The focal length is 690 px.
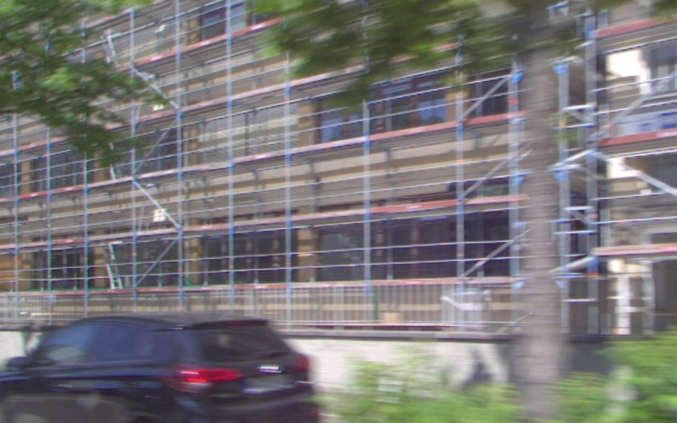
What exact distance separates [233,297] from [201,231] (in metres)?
2.53

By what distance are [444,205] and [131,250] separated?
1828 centimetres

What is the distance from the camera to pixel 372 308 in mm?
21569

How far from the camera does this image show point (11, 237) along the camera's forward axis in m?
36.4

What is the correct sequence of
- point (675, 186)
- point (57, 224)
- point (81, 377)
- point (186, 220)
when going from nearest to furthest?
1. point (81, 377)
2. point (675, 186)
3. point (186, 220)
4. point (57, 224)

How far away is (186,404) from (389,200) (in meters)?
15.8

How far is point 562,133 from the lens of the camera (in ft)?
15.3

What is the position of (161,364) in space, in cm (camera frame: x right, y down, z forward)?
(-146, 123, 594)

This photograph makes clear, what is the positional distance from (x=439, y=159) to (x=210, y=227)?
849cm

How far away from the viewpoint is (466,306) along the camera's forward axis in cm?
1935

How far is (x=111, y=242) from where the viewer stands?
29.6 meters

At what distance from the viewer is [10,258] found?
3623 centimetres

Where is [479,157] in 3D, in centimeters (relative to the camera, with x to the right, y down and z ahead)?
(398, -146, 1945)

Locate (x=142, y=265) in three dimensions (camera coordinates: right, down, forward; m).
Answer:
(-8.65, 2.41, 32.56)

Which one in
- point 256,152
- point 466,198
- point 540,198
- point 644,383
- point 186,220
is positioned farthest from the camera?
point 186,220

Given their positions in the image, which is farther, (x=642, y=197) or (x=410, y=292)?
(x=410, y=292)

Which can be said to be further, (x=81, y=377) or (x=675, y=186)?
(x=675, y=186)

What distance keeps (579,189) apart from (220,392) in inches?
452

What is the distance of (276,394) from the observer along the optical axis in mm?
6159

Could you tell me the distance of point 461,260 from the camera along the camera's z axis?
64.2ft

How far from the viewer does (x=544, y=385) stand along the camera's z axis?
4.48 metres

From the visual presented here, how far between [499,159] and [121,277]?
1916 centimetres

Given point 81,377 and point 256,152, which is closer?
point 81,377
